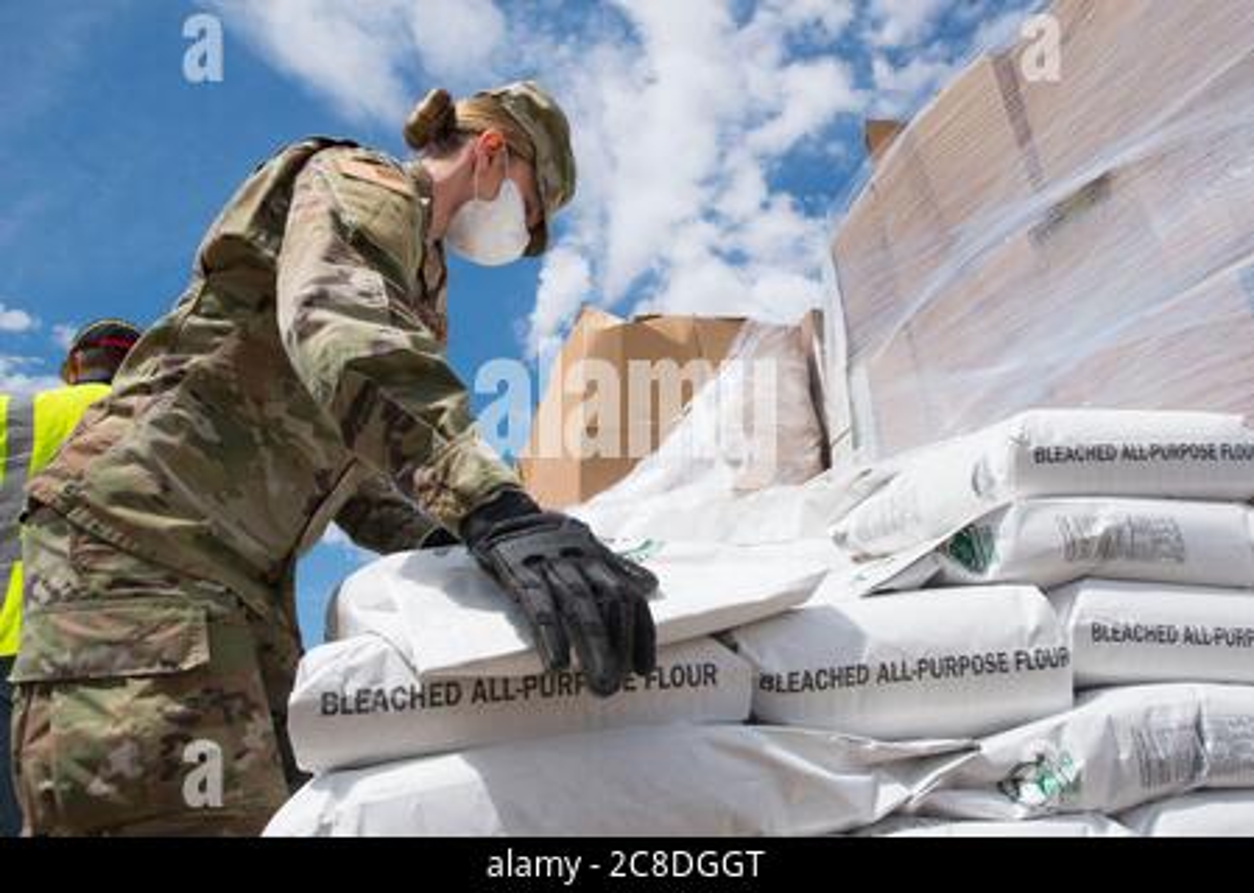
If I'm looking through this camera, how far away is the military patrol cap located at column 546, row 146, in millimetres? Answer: 1968 millimetres.
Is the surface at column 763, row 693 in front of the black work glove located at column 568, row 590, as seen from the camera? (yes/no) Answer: No.
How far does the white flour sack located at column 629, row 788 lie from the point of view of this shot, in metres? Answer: 1.36 metres.
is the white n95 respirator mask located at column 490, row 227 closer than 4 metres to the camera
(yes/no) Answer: Yes.
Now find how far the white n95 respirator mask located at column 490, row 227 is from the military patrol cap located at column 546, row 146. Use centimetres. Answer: 14 centimetres.
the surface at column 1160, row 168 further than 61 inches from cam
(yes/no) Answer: Yes.
